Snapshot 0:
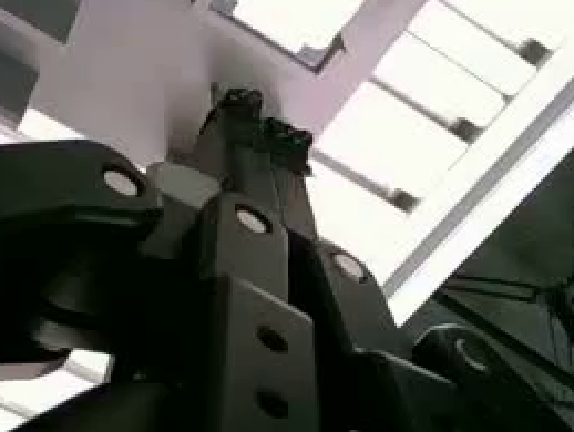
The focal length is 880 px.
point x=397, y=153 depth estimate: 37.4 centimetres
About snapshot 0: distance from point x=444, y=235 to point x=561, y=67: 8.6 centimetres
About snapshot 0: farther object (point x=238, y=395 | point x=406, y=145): Point x=406, y=145
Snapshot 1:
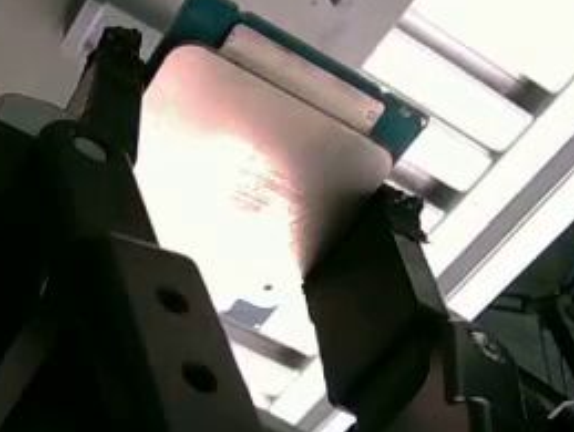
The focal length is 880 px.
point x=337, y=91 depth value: 14.3 centimetres
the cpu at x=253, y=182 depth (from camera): 14.6 centimetres
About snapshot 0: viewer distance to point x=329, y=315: 11.8 centimetres
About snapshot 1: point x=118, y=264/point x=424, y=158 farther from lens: Point x=424, y=158
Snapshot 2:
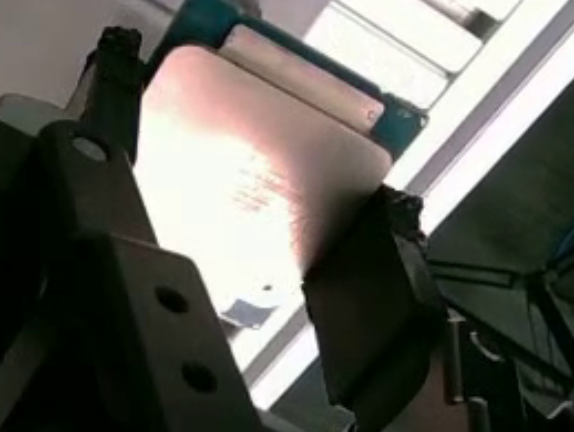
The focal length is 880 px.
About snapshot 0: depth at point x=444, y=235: 39.8 centimetres
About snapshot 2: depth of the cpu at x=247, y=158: 14.8 centimetres
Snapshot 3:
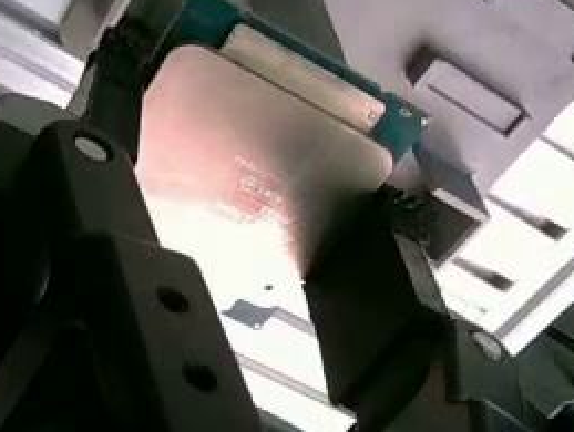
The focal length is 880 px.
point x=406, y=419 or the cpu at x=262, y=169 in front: Point x=406, y=419
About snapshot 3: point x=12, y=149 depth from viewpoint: 10.8 centimetres
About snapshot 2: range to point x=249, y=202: 15.3 centimetres
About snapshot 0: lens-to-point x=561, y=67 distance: 35.9 centimetres
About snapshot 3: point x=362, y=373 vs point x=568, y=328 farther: Point x=568, y=328
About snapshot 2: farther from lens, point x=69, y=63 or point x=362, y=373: Point x=69, y=63
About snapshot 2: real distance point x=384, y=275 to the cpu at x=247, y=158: 3.0 centimetres
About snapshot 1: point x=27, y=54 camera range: 23.4 centimetres
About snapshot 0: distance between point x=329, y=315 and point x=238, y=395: 3.7 centimetres
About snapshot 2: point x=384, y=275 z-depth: 14.2 centimetres
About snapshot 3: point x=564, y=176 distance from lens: 45.9 centimetres
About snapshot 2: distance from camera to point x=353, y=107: 14.1 centimetres
